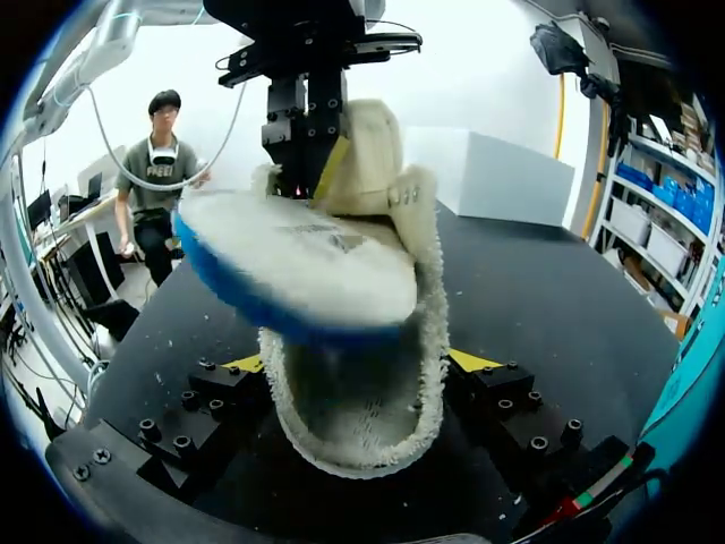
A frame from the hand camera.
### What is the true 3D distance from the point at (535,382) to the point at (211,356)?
Roughly 0.211 m

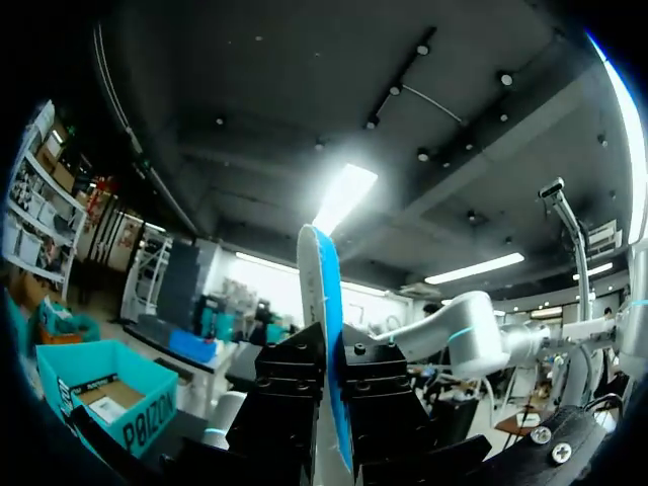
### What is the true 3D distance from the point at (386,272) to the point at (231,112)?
Roughly 4.060 m

